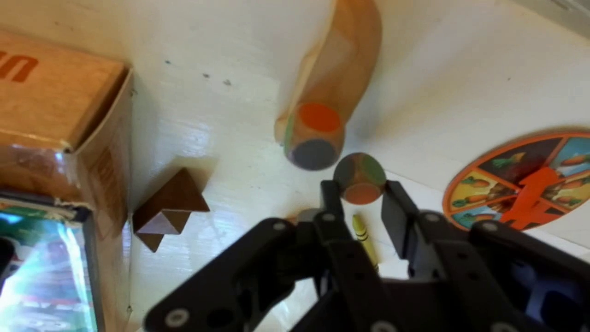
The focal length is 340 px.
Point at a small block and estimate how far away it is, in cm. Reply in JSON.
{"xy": [359, 171], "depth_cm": 15.5}
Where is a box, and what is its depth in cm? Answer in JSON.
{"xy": [55, 88], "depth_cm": 11.5}
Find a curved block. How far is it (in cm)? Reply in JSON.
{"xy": [357, 55], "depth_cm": 11.4}
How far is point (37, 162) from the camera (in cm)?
10.7
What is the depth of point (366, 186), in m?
0.155
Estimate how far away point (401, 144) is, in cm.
17.6
